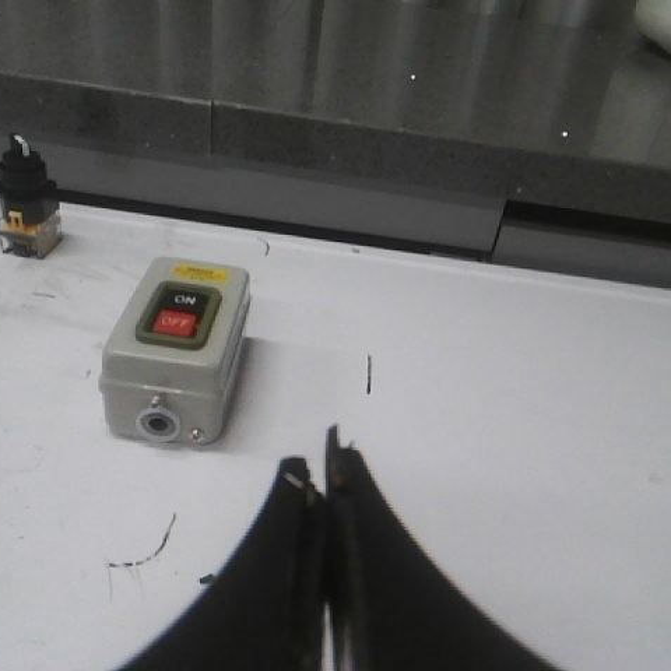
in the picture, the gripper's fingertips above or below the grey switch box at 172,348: below
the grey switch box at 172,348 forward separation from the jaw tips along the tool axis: 7.5in
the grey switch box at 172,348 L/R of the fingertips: left
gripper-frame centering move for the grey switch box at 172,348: 2.6in left, 2.0in down
